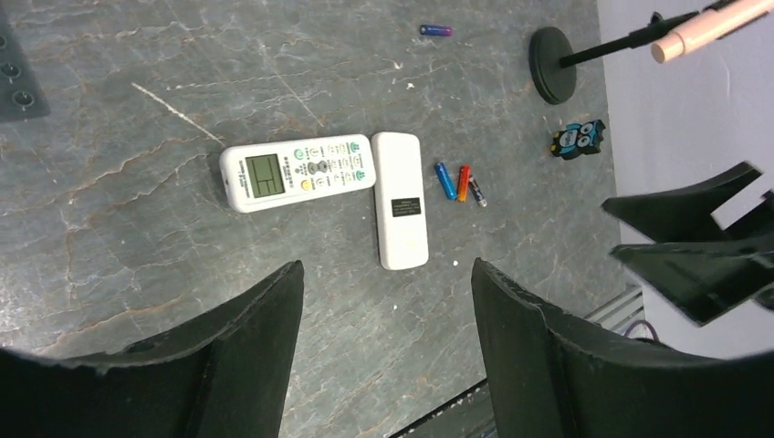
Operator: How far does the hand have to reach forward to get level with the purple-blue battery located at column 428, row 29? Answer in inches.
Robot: around 14.1in
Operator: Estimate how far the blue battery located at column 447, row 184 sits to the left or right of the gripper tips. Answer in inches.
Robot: right by 2.5in
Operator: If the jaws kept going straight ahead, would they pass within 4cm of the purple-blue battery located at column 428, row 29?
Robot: no
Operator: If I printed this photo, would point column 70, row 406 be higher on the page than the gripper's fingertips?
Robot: no
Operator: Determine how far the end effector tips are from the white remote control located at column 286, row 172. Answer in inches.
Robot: around 7.3in
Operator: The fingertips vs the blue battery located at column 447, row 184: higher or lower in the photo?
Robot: lower
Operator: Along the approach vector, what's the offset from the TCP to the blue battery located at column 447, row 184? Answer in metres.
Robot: around 0.232m
